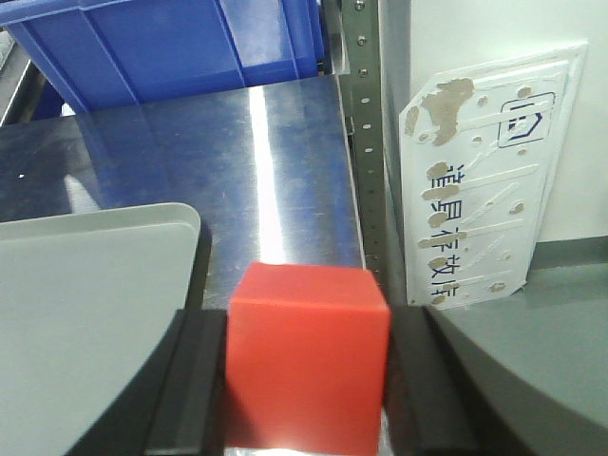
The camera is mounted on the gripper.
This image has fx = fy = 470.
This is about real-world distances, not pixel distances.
<question>Report the point-to-point distance between the point at (587, 90) and the point at (104, 361).</question>
<answer>about 33 inches</answer>
<question>Estimate the camera's range to the red block near (306, 365).</question>
<answer>about 4 inches</answer>
<question>camera to the point at (104, 361) distance pls</question>
<answer>about 13 inches</answer>
<question>I'd like the distance from the camera to the point at (427, 83).</question>
<answer>about 30 inches</answer>
<question>For this image, determine the depth of the white placard near (484, 172).</question>
<answer>about 35 inches</answer>
<question>What's the depth of the point at (587, 90) in this frame?</question>
<answer>about 32 inches</answer>
<question>How long would a straight line from the white placard near (484, 172) to the red block near (306, 365) be?</question>
<answer>about 34 inches</answer>
<question>What's the depth of the point at (487, 240) in this frame?</question>
<answer>about 40 inches</answer>
